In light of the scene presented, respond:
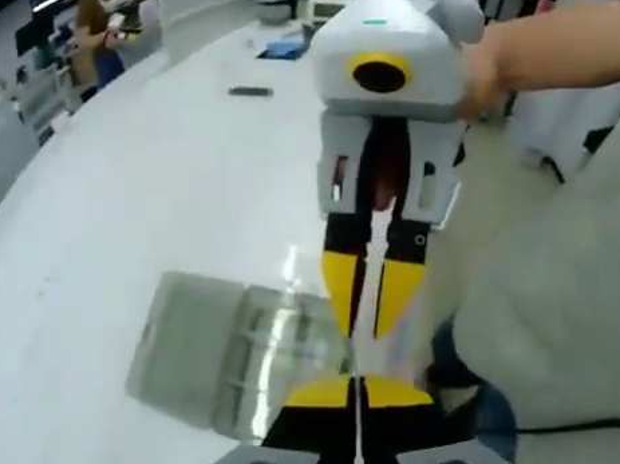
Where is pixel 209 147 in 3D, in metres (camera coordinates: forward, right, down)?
(0.522, -0.201, -0.167)

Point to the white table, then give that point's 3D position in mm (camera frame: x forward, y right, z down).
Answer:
(113, 210), at (430, -365, -46)

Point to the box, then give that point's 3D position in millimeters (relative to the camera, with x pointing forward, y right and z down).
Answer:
[232,351], at (268, -84, 120)

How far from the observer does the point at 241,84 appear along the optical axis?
27.60 inches

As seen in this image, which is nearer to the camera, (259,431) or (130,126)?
(259,431)

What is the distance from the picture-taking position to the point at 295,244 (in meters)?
0.39

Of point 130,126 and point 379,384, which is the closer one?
point 379,384

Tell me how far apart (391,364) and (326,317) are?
95 mm

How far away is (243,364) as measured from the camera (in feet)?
0.95

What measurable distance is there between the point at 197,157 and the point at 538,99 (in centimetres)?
240.9

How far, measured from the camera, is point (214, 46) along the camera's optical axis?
1.00 m

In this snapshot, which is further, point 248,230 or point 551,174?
point 551,174

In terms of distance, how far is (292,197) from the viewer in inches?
17.34

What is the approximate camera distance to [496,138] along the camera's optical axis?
2011mm

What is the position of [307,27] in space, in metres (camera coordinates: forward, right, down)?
(0.983, -0.048, -0.872)

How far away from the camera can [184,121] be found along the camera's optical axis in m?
0.59

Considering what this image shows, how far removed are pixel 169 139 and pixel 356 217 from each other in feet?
1.83

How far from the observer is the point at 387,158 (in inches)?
6.28

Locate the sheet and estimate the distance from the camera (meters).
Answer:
[366,317], 0.325 meters

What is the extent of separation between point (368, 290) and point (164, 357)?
26.6 cm
